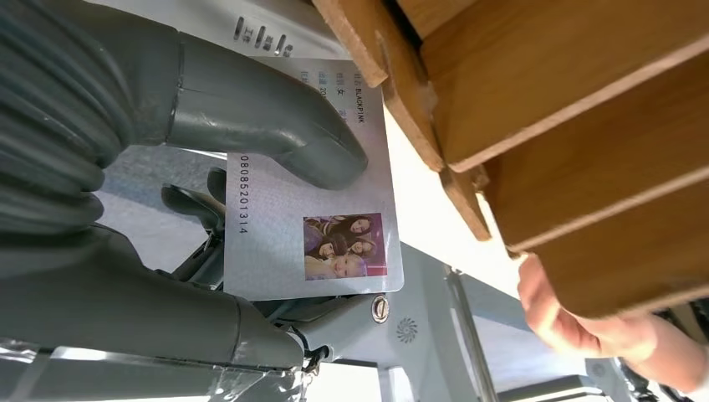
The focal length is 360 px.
Depth to point x=136, y=230, please. Give it in centimetres.
162 centimeters.
